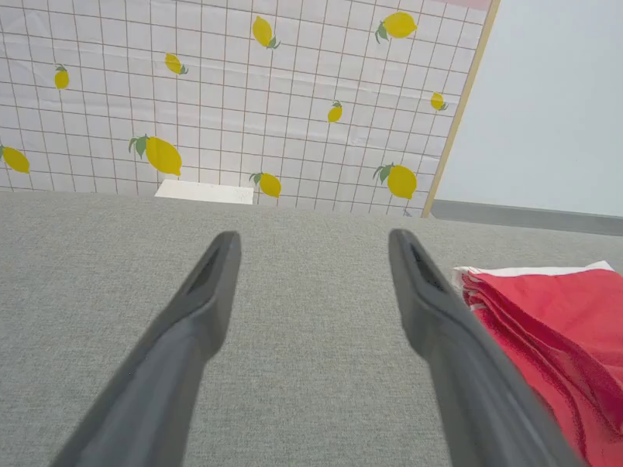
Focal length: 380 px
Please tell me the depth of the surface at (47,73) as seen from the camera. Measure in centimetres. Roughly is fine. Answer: 74
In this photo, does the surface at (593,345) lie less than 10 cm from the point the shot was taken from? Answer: nope
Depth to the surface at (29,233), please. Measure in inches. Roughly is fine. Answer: 13
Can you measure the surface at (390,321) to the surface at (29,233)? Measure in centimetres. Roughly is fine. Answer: 32
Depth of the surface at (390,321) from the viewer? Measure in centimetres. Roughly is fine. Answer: 29
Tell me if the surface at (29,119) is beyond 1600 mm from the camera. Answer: nope
